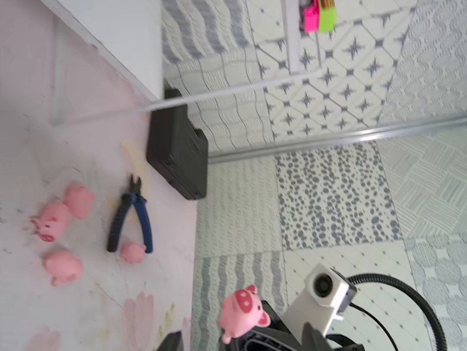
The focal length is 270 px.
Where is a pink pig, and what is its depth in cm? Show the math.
Location: (245, 315)
Opposite edges: (217, 323), (261, 304)
Size in the image = √((261 - 217)² + (323 - 304)²) = 48 px
True size ≈ 3.5 cm
Distance from the camera = focal length × true size / size in the image = 270 × 3.5 / 48 = 19.7 cm
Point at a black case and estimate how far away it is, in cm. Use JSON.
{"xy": [177, 146], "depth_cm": 61.4}
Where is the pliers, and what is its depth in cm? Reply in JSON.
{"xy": [134, 199], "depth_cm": 50.1}
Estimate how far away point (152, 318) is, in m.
0.547
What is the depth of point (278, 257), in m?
0.842
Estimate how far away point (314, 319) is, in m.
0.274
